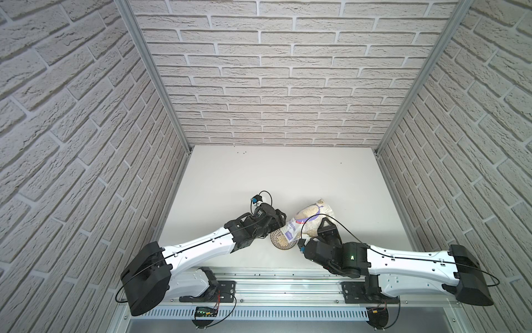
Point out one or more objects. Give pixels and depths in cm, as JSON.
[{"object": "left controller board green", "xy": [200, 311], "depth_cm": 73.3}, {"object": "perforated cable duct", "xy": [186, 313], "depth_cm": 71.2}, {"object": "right controller board round", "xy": [378, 317], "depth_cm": 70.3}]
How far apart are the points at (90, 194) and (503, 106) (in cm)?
123.5
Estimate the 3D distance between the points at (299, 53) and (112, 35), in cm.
67.3
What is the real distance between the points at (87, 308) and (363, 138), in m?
1.388
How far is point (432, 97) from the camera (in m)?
0.856
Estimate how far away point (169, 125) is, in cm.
106.5
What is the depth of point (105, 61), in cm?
64.5
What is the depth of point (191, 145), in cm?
124.2
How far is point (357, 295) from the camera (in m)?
0.741
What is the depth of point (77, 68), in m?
0.547
